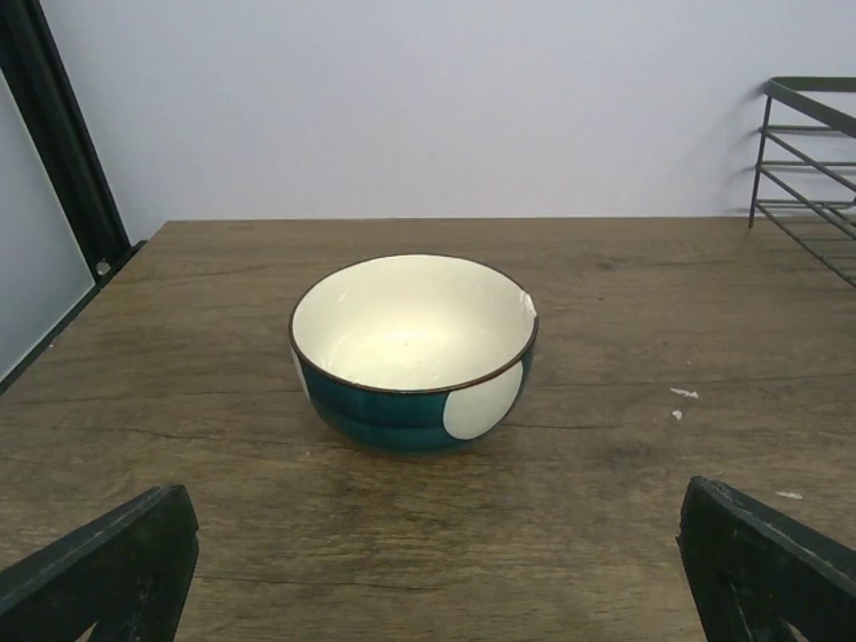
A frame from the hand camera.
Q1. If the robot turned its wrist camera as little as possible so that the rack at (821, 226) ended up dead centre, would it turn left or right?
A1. Right

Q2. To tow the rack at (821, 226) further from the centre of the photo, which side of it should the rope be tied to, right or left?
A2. Right

